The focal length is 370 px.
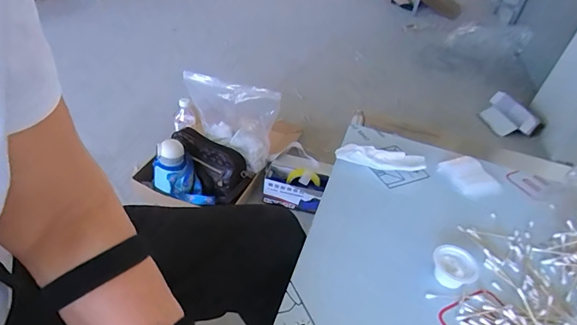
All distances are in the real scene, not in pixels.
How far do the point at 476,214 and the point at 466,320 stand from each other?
0.194m

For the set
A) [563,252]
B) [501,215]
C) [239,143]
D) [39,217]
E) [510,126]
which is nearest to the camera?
[39,217]

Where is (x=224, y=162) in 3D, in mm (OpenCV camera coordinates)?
(-186, 1, 1071)

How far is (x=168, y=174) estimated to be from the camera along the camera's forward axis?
3.317 feet

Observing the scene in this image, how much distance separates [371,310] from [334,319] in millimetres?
48

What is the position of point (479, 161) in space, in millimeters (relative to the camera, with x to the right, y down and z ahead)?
(344, -2, 662)

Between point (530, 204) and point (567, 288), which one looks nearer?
point (567, 288)

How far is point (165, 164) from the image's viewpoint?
1.005 m

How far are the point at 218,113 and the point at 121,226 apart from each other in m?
0.941

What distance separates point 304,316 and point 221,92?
75.8 centimetres

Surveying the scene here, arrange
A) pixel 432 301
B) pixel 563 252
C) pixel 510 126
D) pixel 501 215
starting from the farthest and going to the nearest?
pixel 510 126 → pixel 501 215 → pixel 563 252 → pixel 432 301

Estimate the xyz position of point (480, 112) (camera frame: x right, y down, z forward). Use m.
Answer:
(0.936, -0.246, 1.795)

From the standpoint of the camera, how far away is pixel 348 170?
61.6cm

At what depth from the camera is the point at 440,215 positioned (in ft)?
1.877

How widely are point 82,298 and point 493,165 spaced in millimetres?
665

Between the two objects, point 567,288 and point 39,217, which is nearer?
point 39,217

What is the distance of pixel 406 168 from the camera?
2.012ft

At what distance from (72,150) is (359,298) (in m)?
0.362

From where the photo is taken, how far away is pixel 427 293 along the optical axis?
0.448m

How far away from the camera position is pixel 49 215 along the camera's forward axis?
0.258 meters

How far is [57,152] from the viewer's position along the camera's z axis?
25.3 centimetres

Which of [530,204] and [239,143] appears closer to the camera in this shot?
[530,204]

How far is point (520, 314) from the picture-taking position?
42.9 centimetres
